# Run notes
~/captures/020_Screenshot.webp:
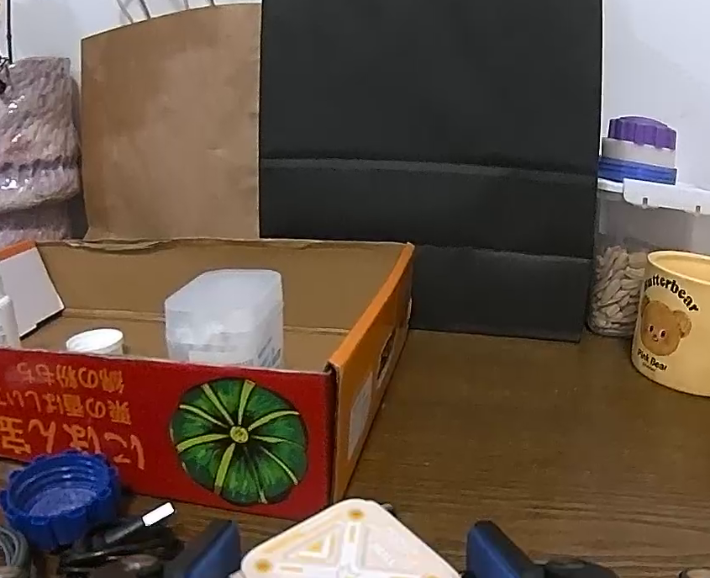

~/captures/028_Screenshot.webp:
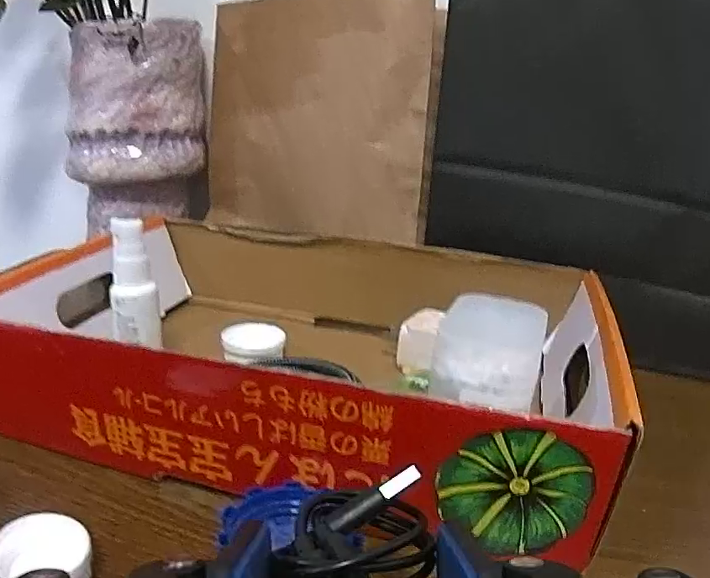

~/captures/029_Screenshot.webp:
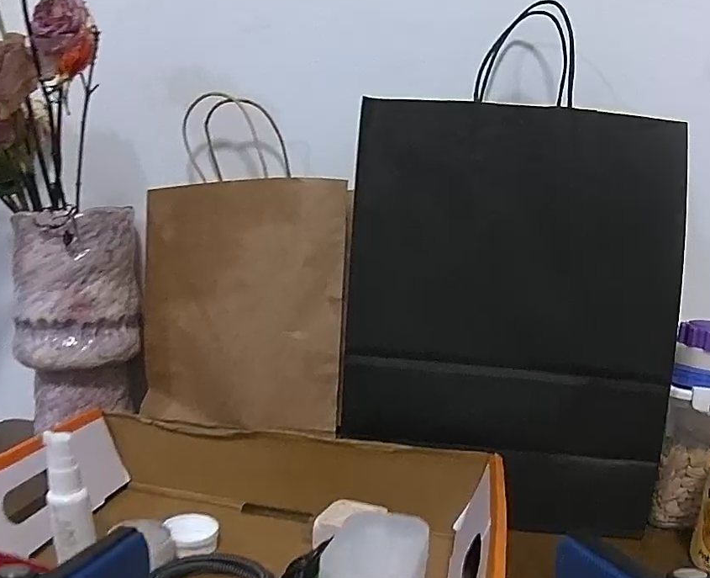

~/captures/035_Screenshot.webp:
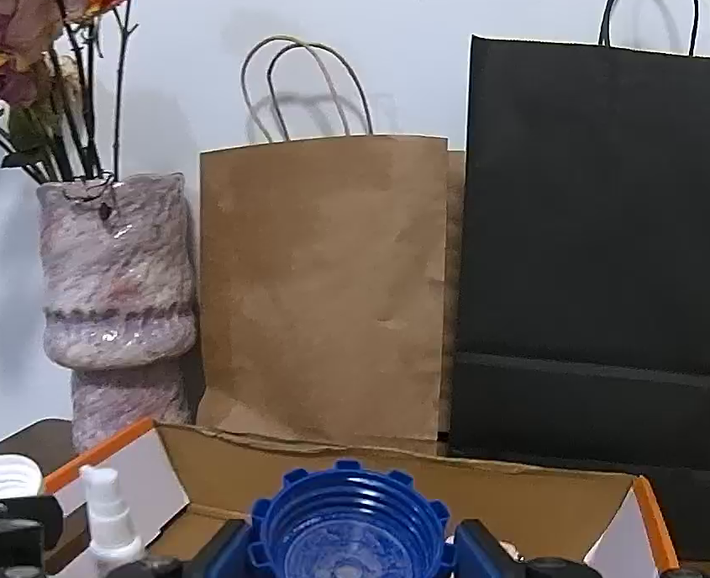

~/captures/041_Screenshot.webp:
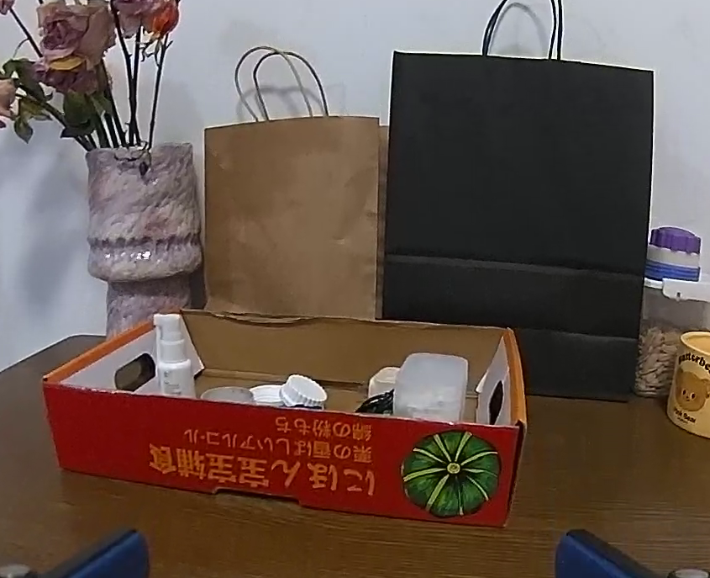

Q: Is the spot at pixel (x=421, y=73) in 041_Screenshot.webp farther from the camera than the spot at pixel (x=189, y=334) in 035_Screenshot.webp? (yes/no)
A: Yes.
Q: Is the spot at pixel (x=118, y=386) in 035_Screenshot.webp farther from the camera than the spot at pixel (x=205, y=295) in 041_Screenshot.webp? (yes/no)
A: No.
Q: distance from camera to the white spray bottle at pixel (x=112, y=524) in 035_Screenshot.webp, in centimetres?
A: ~26.5 cm.
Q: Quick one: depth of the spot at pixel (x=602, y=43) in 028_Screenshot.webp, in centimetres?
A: ~40.0 cm.
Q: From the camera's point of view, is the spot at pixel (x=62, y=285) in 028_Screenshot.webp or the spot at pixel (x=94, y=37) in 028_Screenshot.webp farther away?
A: The spot at pixel (x=94, y=37) in 028_Screenshot.webp.
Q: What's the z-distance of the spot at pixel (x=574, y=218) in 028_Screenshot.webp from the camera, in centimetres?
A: ~43.6 cm.
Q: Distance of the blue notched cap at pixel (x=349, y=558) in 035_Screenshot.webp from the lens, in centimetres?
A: ~14.1 cm.
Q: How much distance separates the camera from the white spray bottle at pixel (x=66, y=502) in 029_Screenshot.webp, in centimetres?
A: ~34.1 cm.
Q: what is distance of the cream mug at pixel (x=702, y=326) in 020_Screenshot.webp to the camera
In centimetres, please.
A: ~35.6 cm.
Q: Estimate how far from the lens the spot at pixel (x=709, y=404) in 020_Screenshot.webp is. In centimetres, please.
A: ~35.4 cm.
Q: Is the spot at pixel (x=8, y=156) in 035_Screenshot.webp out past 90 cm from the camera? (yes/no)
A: No.
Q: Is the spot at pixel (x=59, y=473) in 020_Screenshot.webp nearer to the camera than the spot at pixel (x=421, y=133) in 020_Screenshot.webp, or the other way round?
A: The spot at pixel (x=59, y=473) in 020_Screenshot.webp.
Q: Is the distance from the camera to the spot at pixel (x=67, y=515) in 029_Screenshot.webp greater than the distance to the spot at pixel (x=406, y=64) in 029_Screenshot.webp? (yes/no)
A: No.
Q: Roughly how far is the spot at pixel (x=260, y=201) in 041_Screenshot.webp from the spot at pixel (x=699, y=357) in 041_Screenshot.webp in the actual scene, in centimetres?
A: ~47.7 cm.
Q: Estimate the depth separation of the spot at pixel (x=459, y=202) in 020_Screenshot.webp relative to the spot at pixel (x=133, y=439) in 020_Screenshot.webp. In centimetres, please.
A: ~20.4 cm.
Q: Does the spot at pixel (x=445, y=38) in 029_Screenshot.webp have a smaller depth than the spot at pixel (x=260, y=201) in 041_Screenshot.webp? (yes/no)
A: Yes.
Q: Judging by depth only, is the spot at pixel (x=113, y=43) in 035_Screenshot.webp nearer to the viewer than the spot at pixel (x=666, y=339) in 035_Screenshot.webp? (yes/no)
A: No.
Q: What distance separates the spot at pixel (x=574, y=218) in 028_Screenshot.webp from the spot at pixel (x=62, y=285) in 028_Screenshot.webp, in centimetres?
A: ~35.4 cm.
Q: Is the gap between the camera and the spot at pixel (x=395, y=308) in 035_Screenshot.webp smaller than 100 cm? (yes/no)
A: Yes.
